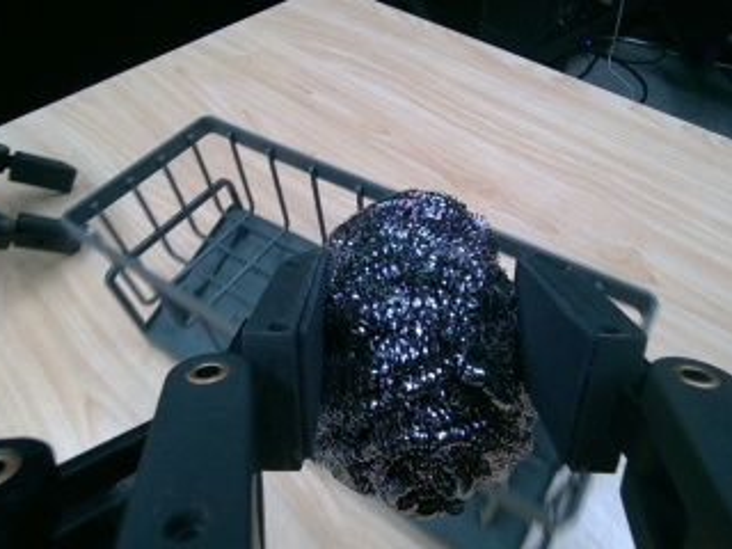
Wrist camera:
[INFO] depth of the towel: not found
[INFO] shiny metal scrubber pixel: (417, 344)
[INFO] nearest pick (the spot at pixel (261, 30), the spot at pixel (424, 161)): the spot at pixel (424, 161)
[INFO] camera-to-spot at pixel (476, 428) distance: 8.9 cm
